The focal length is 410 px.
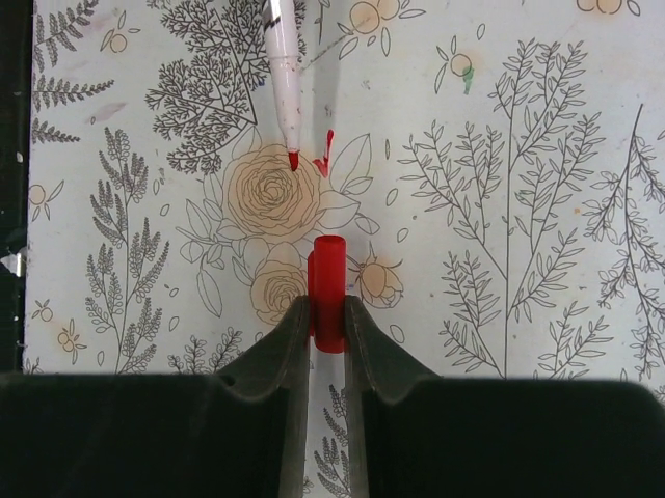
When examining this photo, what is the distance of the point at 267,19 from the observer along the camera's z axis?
0.12 metres

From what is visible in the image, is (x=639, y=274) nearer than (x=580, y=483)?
No

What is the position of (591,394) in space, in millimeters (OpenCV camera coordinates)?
(22, 12, 34)

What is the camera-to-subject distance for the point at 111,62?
168 mm

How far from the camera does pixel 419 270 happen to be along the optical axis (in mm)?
161

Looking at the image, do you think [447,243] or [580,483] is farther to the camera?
[447,243]

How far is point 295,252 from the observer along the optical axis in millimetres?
165

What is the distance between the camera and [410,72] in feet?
0.52

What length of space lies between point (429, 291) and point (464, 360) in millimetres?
31

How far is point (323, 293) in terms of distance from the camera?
0.14 metres

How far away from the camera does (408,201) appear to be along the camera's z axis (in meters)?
0.16

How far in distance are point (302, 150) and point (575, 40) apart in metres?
0.11

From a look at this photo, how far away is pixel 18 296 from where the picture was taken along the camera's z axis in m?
0.18

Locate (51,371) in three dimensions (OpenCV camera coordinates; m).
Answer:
(-0.123, 0.052, 0.177)

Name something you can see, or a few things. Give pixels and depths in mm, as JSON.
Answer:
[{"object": "marker", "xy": [283, 62], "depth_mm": 123}]

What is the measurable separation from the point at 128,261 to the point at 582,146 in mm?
188

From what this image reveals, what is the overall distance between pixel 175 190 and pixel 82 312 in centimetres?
6.7

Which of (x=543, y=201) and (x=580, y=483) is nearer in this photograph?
(x=580, y=483)
